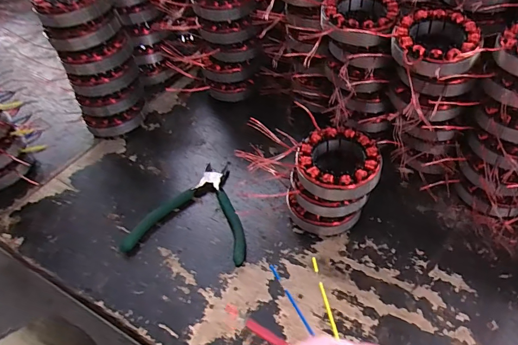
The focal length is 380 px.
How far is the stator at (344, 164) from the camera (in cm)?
40.7
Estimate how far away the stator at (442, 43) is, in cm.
39.6
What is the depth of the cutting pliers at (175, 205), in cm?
45.9
